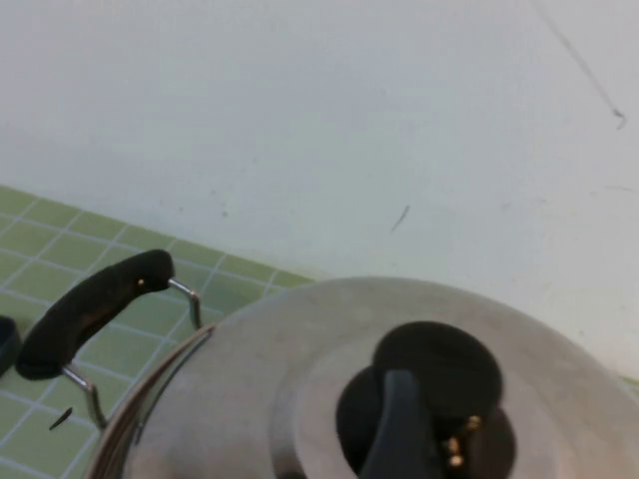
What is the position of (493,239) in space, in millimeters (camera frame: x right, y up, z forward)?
(126, 9, 435)

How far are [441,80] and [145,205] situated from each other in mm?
291

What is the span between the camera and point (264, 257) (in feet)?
1.706

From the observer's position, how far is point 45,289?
471mm

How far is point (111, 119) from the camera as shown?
49.1 cm

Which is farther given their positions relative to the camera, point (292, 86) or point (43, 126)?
point (43, 126)

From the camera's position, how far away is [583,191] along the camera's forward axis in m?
0.387

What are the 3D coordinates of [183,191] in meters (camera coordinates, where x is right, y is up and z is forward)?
(-0.114, 0.052, 0.516)

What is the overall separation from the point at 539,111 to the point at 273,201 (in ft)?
0.705

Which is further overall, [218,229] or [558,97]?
[218,229]

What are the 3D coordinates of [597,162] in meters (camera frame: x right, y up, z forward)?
(0.171, 0.055, 0.373)

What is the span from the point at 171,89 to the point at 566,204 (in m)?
0.291

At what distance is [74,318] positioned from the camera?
0.248 meters

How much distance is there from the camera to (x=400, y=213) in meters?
0.452

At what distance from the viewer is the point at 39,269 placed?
19.15 inches

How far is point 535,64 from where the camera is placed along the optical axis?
1.152 feet

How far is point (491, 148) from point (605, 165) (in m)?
0.068

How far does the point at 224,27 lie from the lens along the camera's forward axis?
40.6 centimetres

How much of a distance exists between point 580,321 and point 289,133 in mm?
256

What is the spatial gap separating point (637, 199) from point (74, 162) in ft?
1.453

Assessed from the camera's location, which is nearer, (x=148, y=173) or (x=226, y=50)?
(x=226, y=50)
